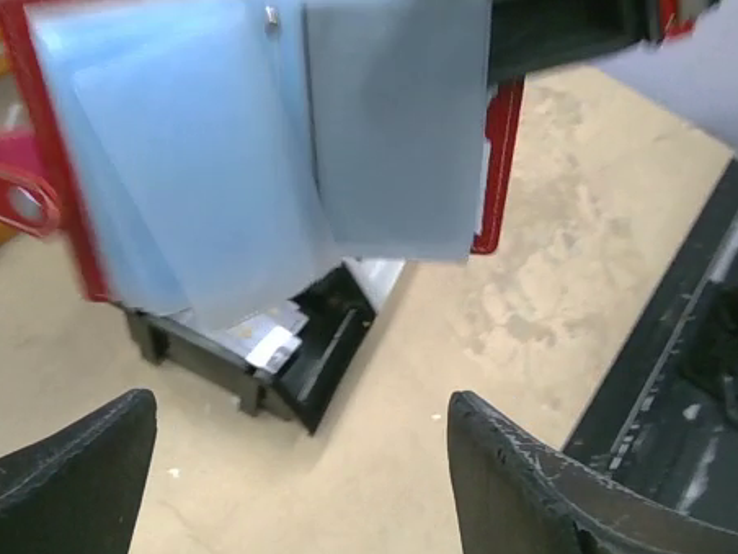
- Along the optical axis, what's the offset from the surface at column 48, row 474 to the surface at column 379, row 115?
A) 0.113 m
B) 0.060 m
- A
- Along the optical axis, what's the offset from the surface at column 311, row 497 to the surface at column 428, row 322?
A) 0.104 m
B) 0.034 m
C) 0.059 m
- A
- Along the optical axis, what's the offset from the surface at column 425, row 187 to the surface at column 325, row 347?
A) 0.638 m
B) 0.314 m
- B
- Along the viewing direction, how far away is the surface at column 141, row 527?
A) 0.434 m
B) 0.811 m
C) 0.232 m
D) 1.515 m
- A
